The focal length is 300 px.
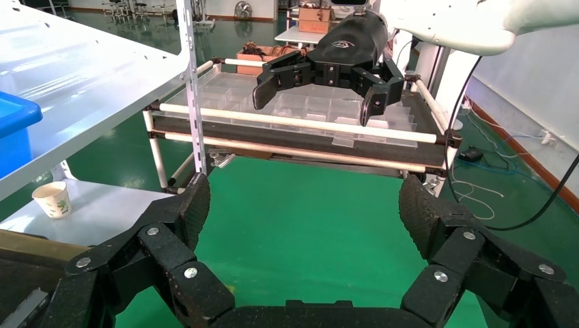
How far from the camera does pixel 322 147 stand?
3.573 ft

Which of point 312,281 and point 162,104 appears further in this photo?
point 162,104

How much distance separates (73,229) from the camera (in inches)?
31.95

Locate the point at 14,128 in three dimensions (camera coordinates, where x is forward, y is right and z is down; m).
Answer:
(0.299, -0.280, -0.040)

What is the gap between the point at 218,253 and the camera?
596 millimetres

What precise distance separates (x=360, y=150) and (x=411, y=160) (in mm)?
180

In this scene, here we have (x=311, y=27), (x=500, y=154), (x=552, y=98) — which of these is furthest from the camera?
(x=311, y=27)

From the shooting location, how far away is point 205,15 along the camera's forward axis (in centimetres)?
534.7

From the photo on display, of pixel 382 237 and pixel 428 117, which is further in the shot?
pixel 428 117

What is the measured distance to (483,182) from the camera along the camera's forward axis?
7.616 feet

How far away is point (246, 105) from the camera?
4.128 feet

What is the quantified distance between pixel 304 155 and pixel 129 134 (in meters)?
2.169

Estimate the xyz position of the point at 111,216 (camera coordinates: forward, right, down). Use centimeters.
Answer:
(86.3, -52.1, 14.2)

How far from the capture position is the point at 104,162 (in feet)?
7.445

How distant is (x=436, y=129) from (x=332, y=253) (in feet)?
2.344

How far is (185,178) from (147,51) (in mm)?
944

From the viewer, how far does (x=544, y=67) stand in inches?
94.94

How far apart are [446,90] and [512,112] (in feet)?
4.678

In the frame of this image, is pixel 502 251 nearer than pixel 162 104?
Yes

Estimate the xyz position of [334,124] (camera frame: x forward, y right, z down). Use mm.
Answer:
(1041, 157, -153)

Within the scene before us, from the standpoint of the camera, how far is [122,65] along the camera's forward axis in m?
0.601

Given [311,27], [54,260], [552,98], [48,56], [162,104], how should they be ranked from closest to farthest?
[48,56] → [54,260] → [162,104] → [552,98] → [311,27]

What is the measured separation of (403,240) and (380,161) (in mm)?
450
